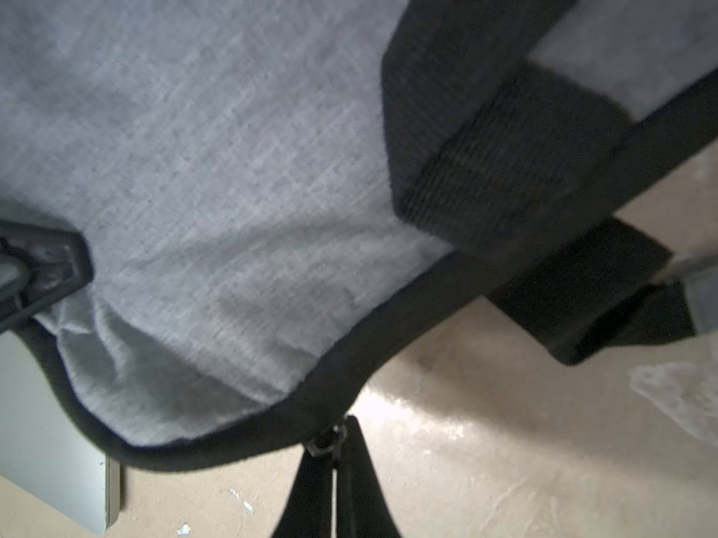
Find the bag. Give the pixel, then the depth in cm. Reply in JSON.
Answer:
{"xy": [212, 186], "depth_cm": 6.9}

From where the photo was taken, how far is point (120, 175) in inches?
2.89

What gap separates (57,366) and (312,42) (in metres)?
0.10

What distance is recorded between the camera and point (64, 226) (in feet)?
0.25

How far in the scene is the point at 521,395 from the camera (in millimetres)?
119

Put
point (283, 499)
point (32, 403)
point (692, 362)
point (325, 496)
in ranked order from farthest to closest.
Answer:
1. point (32, 403)
2. point (283, 499)
3. point (692, 362)
4. point (325, 496)

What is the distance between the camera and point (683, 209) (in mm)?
96

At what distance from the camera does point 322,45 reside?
64mm

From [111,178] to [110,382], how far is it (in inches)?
1.96

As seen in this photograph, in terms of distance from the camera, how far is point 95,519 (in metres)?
0.17

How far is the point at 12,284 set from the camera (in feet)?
0.24

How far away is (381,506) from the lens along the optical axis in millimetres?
63

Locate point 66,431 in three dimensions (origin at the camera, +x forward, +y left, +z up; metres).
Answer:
(0.175, 0.184, -0.095)

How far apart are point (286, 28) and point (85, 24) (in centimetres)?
4.9

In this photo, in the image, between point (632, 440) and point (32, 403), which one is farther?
point (32, 403)

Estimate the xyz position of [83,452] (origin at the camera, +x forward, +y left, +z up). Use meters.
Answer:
(0.171, 0.168, -0.105)

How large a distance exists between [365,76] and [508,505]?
0.487ft

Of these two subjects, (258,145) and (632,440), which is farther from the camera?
(632,440)
